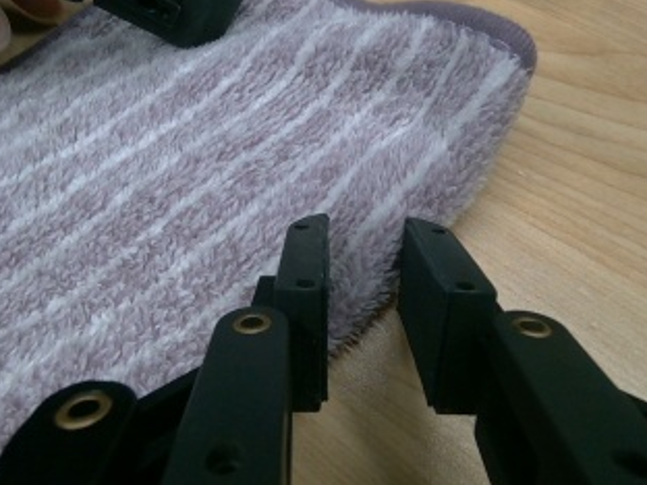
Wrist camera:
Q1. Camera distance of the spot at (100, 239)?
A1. ~4.4 inches

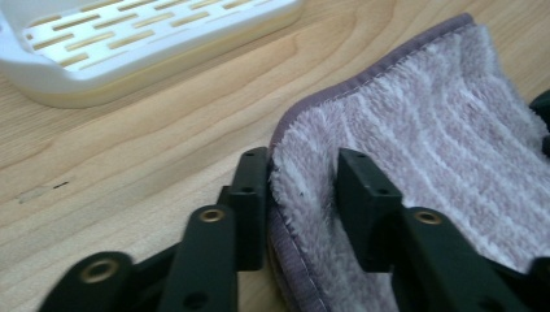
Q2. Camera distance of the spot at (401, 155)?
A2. ~4.4 inches

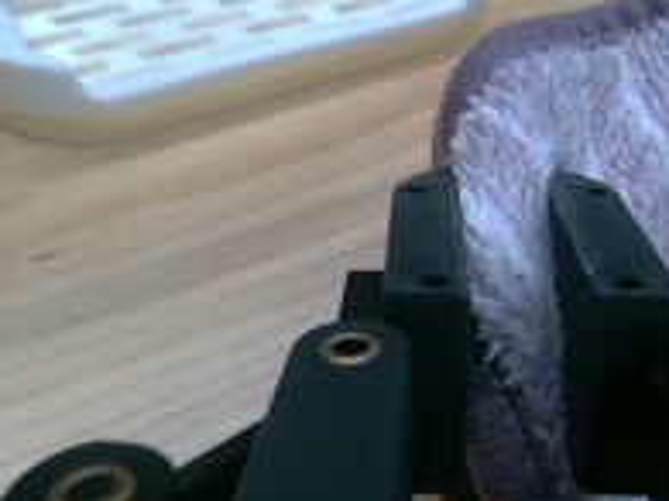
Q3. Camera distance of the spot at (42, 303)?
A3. ~6.8 inches

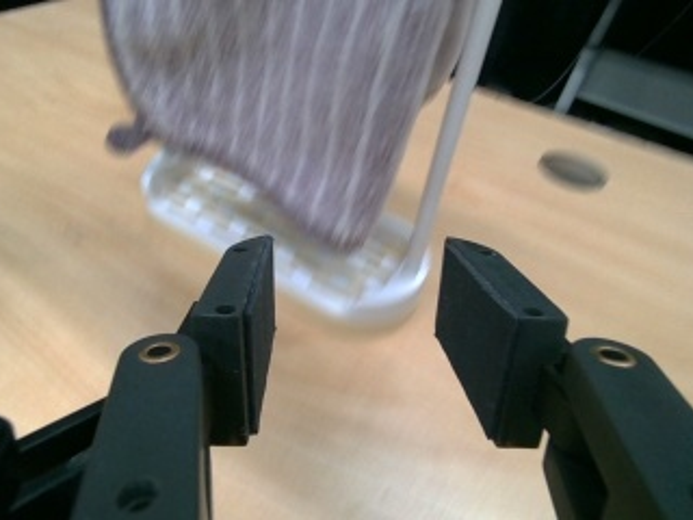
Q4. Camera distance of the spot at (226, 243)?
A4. ~9.4 inches

